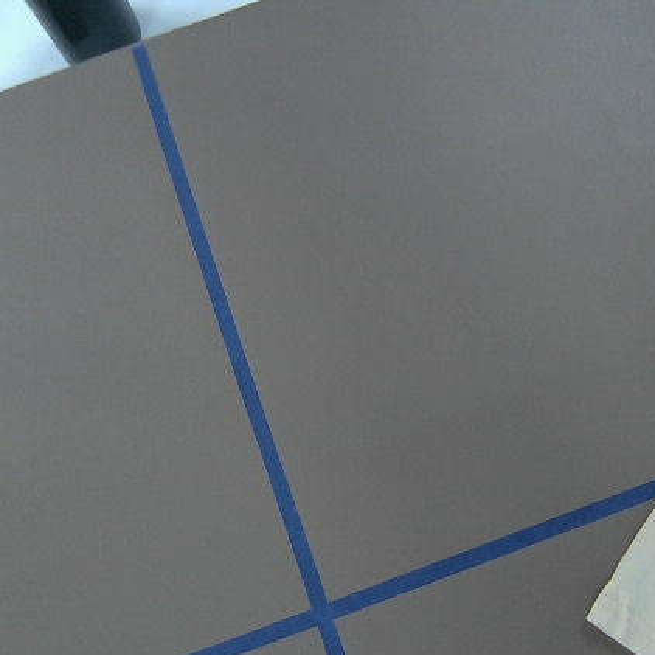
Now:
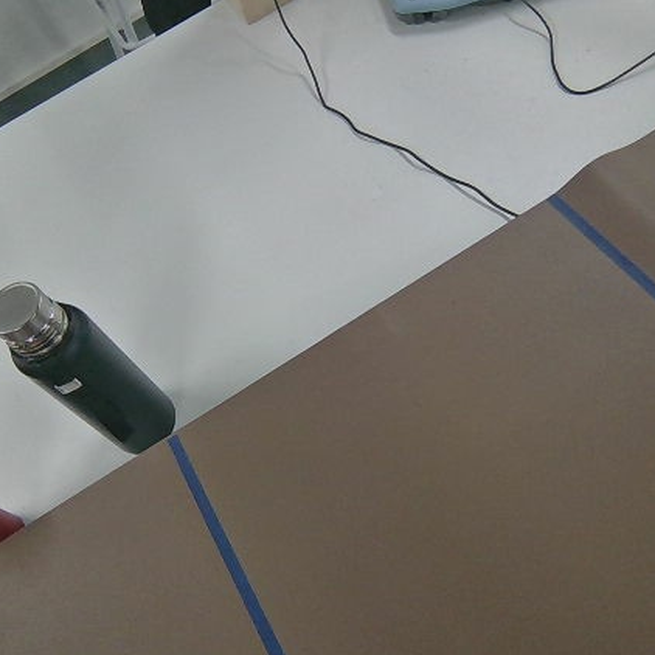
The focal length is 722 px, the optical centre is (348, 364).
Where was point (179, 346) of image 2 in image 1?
out of view
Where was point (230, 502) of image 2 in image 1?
[198, 139]
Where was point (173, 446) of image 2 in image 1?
[138, 58]
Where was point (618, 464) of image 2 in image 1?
[647, 198]
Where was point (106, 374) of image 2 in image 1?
out of view
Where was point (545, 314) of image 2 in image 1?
[617, 8]
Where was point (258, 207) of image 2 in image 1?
out of view
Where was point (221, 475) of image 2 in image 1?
[191, 106]
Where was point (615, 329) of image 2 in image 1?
out of view
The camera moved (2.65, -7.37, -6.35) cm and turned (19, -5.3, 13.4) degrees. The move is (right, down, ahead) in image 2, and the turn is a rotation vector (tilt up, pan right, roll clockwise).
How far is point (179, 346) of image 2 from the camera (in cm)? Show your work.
In image 1: out of view, so can't triangulate
Depth: about 79.5 cm
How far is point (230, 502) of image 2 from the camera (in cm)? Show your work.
In image 1: (198, 139)
Lens distortion: small
With the camera's turn undone = (198, 139) rotated by (-19, 5.3, -13.4) degrees = (253, 416)
Disparity in y = 416 - 502 = -86 px
Pixels from centre = 416 - 364 = 52 px
Depth = (focal length * move down - pixels from centre * move ahead) / disparity = (722 * (-7.37) - 52 * (-6.35)) / (-86) = (-5321.14 - (-330.2)) / (-86) = -4990.94 / (-86) = 58.0 cm
